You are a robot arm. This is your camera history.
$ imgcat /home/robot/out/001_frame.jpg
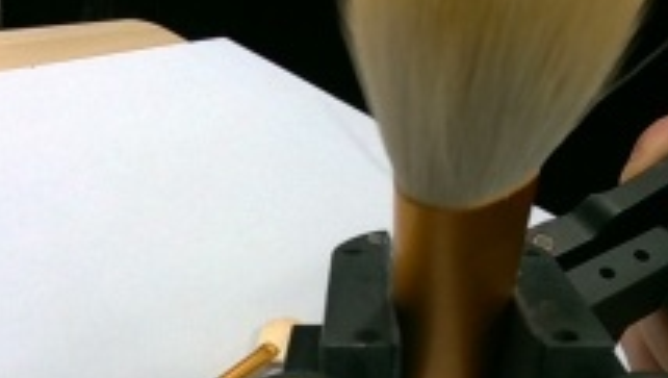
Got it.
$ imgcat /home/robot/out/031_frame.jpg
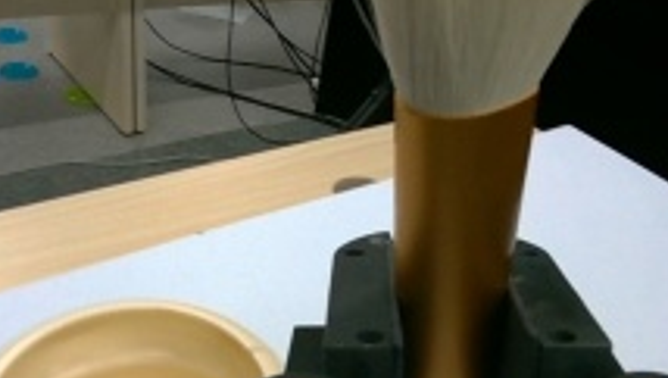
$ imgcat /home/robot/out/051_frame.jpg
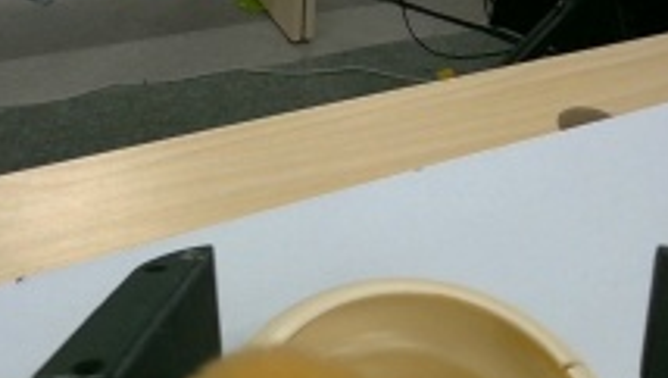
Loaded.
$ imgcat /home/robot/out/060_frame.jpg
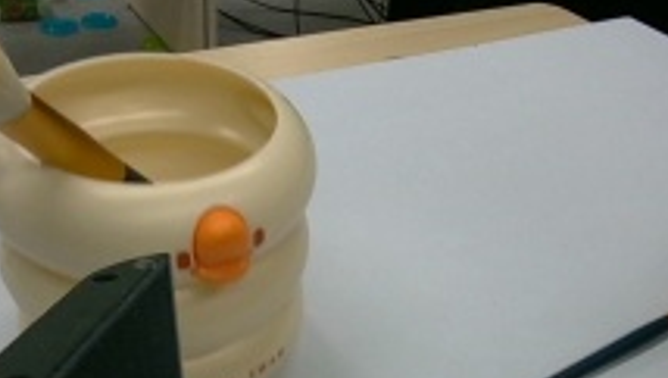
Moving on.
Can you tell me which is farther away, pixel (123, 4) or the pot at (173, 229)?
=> pixel (123, 4)
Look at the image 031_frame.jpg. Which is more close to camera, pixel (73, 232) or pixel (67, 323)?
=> pixel (67, 323)
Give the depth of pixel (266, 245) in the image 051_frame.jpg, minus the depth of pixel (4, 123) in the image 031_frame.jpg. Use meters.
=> -1.51
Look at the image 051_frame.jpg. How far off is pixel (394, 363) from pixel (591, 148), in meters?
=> 0.26
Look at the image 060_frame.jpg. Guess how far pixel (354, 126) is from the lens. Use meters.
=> 0.42
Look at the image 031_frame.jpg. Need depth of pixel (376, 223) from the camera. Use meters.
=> 0.47
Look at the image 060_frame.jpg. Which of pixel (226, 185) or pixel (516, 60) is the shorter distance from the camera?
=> pixel (226, 185)
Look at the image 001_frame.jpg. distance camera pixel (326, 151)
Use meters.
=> 0.50
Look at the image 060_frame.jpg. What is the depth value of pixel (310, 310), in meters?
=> 0.29
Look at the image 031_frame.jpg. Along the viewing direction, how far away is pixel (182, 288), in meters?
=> 0.38
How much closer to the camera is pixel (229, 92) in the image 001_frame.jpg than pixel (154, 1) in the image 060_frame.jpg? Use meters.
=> 1.52
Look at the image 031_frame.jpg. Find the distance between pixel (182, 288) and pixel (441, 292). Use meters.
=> 0.32
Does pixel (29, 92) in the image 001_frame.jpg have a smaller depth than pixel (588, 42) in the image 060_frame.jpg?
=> Yes
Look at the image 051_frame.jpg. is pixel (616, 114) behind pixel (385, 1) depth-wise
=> No
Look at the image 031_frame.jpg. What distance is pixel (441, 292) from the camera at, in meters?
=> 0.09
